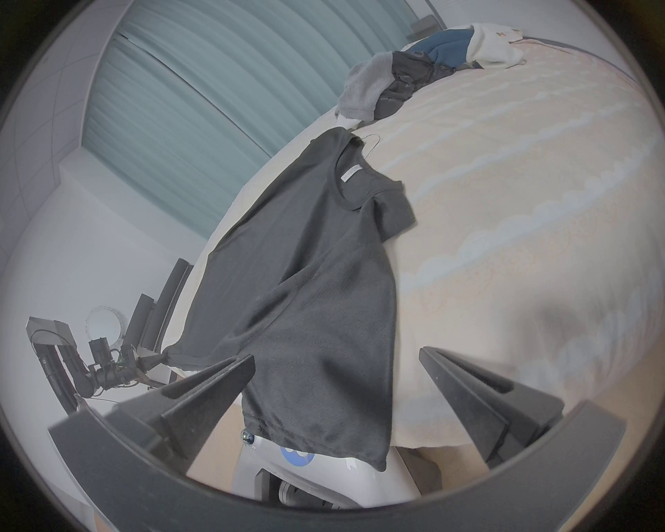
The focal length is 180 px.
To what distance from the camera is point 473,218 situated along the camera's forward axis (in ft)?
0.323

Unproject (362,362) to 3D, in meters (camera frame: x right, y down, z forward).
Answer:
(0.019, 0.060, 0.103)

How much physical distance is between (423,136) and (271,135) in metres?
1.619

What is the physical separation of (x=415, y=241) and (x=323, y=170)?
243mm

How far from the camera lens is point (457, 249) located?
9.8 cm

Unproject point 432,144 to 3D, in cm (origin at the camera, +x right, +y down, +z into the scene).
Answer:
(11.3, -13.6, 16.2)

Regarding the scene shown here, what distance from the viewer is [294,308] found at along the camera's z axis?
16.0 centimetres

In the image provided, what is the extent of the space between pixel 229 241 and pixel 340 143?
39.7 centimetres

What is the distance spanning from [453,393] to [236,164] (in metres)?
2.044

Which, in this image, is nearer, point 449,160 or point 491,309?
point 491,309

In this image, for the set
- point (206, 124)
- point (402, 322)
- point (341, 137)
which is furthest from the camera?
point (206, 124)

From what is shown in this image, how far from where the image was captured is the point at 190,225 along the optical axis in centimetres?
208.8

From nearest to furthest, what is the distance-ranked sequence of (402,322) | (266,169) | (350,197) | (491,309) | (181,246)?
(491,309), (402,322), (350,197), (266,169), (181,246)

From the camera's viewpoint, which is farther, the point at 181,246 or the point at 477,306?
the point at 181,246

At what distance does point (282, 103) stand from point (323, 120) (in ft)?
2.485

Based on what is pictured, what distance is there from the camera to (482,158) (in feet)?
0.369

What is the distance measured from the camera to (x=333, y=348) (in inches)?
4.64

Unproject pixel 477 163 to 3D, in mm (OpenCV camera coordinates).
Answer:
(124, -87, 114)

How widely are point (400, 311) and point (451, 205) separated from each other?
0.087 m

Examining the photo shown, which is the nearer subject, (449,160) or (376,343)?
(376,343)

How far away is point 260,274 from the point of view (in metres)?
0.248

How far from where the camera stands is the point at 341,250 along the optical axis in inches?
6.11

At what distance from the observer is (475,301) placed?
0.078 meters
